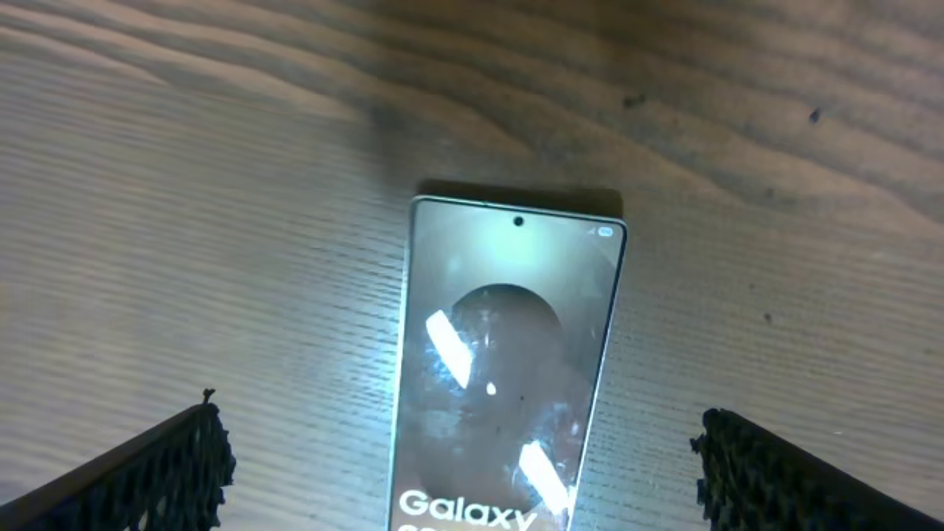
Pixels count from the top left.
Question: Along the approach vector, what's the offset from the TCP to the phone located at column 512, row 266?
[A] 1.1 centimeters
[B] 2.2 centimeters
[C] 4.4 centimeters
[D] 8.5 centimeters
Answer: D

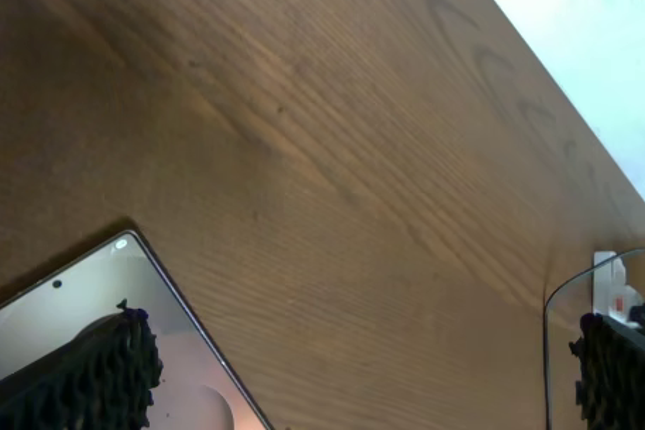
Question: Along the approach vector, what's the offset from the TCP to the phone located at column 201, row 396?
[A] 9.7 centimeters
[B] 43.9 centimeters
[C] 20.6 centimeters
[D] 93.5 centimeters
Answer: A

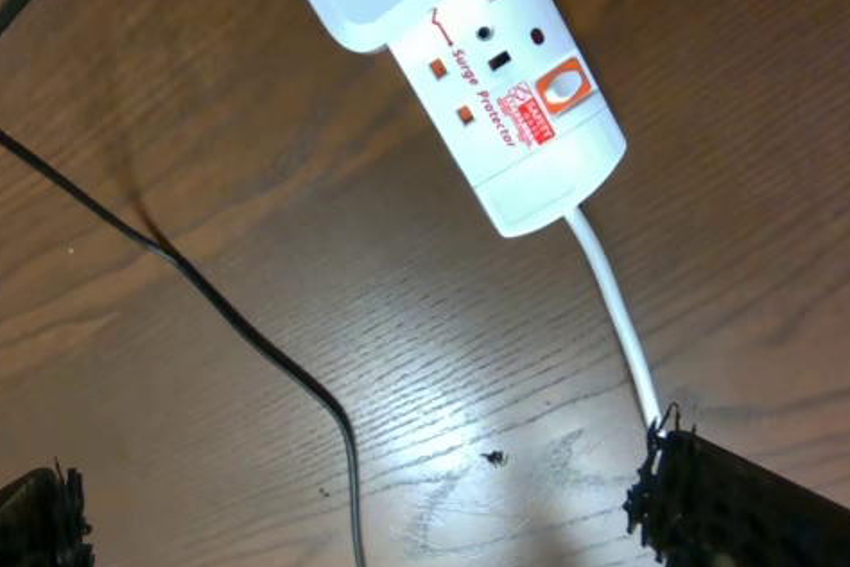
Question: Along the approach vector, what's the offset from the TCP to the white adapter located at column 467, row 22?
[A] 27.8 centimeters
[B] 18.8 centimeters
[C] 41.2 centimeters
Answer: B

